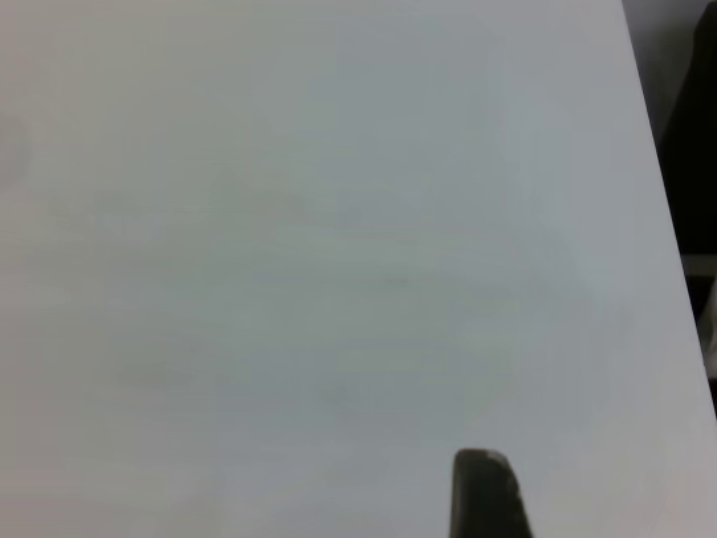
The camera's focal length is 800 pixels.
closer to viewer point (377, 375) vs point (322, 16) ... point (377, 375)
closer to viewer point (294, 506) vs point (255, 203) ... point (294, 506)
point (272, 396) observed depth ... 19.7 inches
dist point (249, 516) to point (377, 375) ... 4.7 inches
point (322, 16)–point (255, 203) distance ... 8.2 inches
